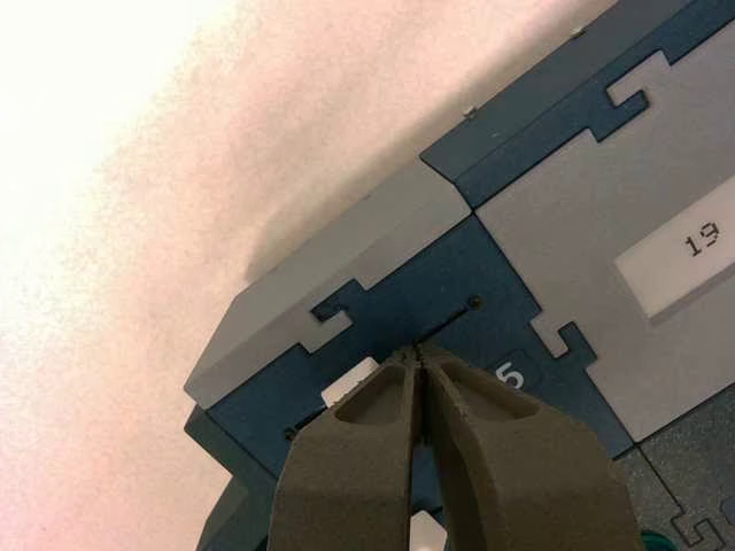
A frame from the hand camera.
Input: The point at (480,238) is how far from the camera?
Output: Depth: 13.9 cm.
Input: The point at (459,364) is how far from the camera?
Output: Depth: 11.6 cm.
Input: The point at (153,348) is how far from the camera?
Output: Depth: 24.0 cm.
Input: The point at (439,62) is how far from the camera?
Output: Depth: 20.4 cm.
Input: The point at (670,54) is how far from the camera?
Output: Depth: 12.6 cm.
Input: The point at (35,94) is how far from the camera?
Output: Depth: 20.3 cm.
